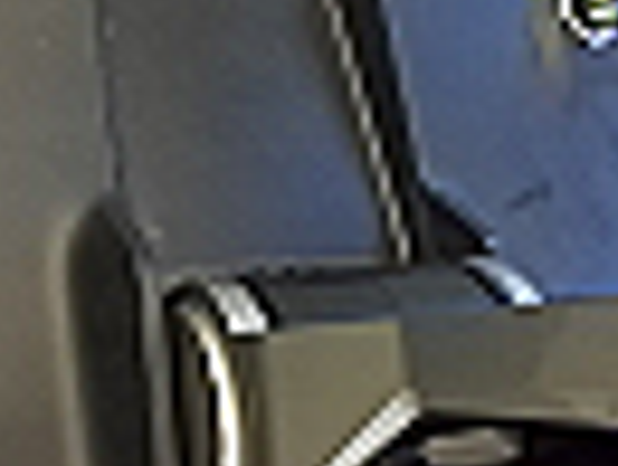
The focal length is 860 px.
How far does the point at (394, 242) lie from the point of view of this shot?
About 21.8 inches from the camera.
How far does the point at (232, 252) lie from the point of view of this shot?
About 19.6 inches from the camera.
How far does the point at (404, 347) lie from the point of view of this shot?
About 11.1 inches from the camera.
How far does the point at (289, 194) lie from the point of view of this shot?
About 20.9 inches from the camera.
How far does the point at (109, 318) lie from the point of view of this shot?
About 15.7 inches from the camera.
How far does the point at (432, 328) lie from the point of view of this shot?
About 10.7 inches from the camera.
